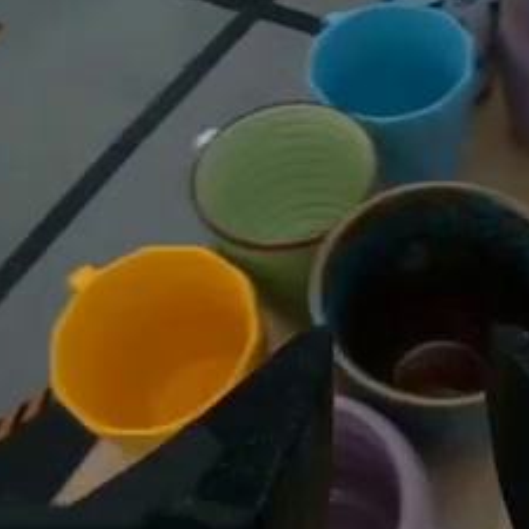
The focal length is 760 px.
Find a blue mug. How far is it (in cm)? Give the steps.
Position in the image: (391, 50)
Edge pixels: (313, 95), (473, 95)
Span in pixels = 473 - 313 = 160 px
Actual span ~ 8.2 cm
Depth = focal length * actual span / span in pixels = 760 * 8.2 / 160 = 38.9 cm
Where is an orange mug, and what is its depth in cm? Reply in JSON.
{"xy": [156, 337], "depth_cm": 35.7}
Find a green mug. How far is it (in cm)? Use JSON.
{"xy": [283, 168], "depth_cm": 37.9}
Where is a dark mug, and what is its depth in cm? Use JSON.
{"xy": [433, 271], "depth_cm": 35.4}
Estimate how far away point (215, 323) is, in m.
0.355
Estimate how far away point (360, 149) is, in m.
0.358
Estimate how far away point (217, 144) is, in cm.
36.1
